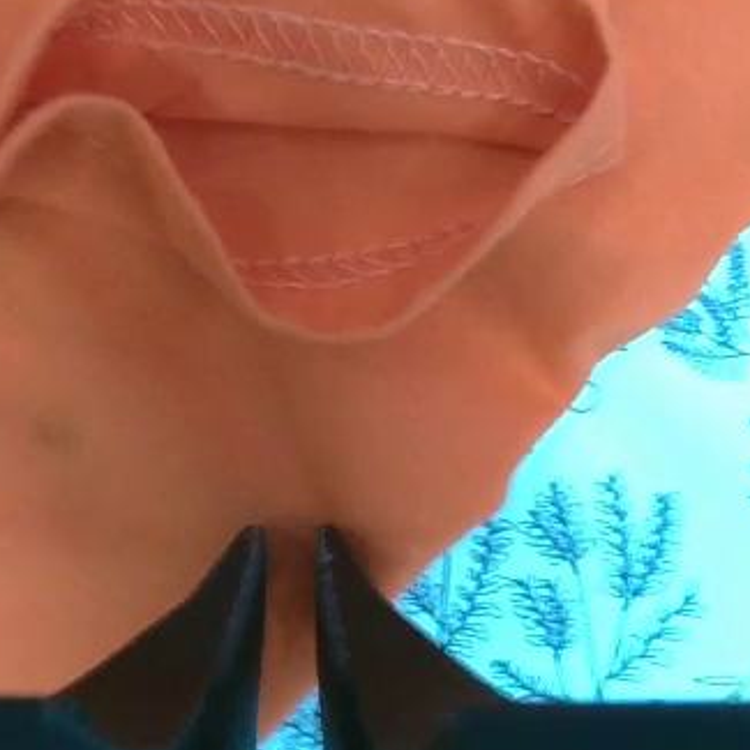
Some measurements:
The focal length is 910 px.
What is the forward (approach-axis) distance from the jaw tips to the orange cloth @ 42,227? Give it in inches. 1.0
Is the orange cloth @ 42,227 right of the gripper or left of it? left
